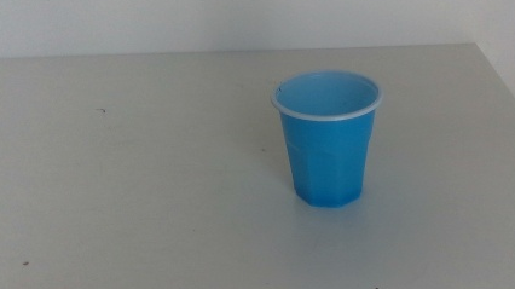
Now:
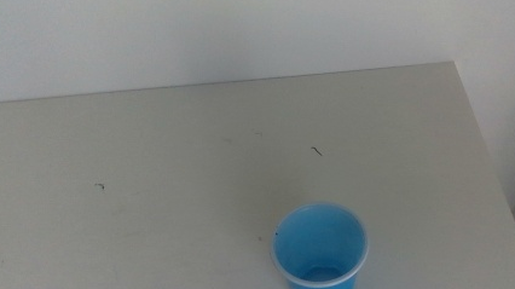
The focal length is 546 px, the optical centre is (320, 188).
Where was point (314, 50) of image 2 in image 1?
[336, 20]
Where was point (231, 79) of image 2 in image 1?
[251, 49]
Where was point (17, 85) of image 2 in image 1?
[40, 36]
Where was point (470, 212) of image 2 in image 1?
[498, 138]
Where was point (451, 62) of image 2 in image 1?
[473, 43]
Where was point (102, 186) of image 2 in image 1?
[103, 112]
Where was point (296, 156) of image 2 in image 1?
hidden
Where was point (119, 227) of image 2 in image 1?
[113, 139]
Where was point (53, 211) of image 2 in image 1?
[48, 125]
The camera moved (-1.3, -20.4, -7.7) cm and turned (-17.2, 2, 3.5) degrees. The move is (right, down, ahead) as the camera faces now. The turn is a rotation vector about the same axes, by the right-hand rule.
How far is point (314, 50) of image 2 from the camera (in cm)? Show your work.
Same point in image 1: (336, 20)
Lens distortion: small
With the camera's turn undone = (336, 20) rotated by (17.2, -2, -3.5) degrees = (300, -185)
Shift in y = -185 - 50 = -235 px
Pixels from centre = -185 - 188 = -373 px
Depth = (focal length × move down - pixels from centre × move ahead) / shift = (546 × (-20.4) - (-373) × (-7.7)) / (-235) = (-11138.4 - 2872.1) / (-235) = -14010.5 / (-235) = 59.6 cm
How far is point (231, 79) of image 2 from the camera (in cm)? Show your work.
Same point in image 1: (251, 49)
Lens distortion: small
With the camera's turn undone = (251, 49) rotated by (17.2, -2, -3.5) degrees = (206, -142)
Shift in y = -142 - 79 = -221 px
Pixels from centre = -142 - 188 = -330 px
Depth = (focal length × move down - pixels from centre × move ahead) / shift = (546 × (-20.4) - (-330) × (-7.7)) / (-221) = (-11138.4 - 2541) / (-221) = -13679.4 / (-221) = 61.9 cm
